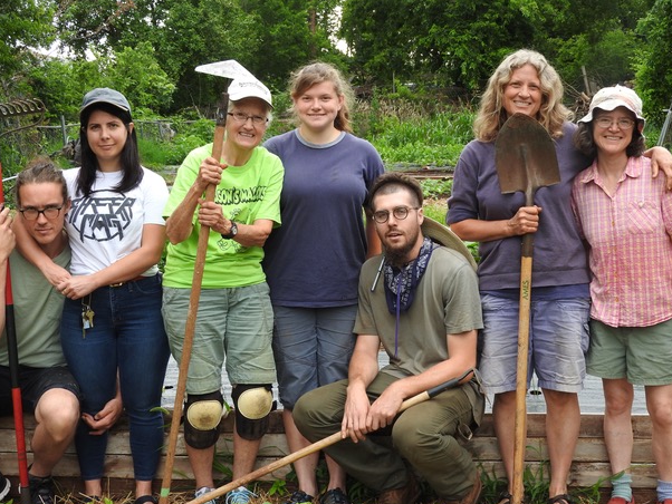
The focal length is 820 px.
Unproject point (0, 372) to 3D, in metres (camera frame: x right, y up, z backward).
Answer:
(-1.40, -0.50, -3.40)

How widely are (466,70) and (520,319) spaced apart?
871 inches

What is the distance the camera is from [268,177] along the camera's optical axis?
10.8ft

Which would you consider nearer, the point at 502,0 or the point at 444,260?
the point at 444,260

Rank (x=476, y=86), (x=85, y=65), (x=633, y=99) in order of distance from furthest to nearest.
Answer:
1. (x=476, y=86)
2. (x=85, y=65)
3. (x=633, y=99)

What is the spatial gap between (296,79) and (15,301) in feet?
4.87

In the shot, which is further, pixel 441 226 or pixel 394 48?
pixel 394 48

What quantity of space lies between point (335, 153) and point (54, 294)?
132 centimetres

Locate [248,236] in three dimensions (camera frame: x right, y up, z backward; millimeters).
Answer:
(-340, 58, -3171)

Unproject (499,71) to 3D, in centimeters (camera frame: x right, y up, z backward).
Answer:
(65, 72, -328)

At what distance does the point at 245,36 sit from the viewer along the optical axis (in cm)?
3288

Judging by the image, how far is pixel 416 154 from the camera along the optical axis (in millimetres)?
14066

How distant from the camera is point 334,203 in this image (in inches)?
131

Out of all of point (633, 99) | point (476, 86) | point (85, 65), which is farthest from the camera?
point (476, 86)

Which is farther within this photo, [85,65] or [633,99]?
[85,65]

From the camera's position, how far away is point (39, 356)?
340 centimetres

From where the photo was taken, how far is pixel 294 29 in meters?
34.3

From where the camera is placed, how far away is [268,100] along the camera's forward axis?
327cm

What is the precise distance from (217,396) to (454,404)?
95 cm

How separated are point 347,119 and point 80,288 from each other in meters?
1.31

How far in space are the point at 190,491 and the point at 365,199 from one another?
1.49 meters

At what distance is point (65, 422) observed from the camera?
3.21 metres

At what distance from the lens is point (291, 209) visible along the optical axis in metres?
3.34
